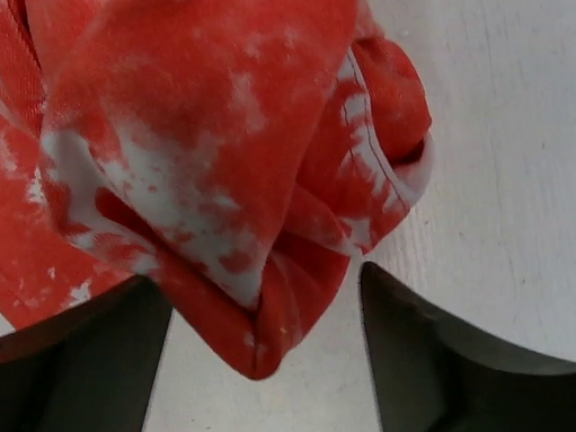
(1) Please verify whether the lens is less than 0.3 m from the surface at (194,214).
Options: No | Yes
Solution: Yes
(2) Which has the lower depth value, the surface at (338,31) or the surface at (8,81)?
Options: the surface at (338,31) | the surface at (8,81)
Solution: the surface at (338,31)
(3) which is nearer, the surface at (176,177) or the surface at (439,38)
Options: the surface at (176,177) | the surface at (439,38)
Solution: the surface at (176,177)
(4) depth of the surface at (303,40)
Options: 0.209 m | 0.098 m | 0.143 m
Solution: 0.098 m
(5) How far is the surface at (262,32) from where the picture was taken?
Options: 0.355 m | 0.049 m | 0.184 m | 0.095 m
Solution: 0.095 m
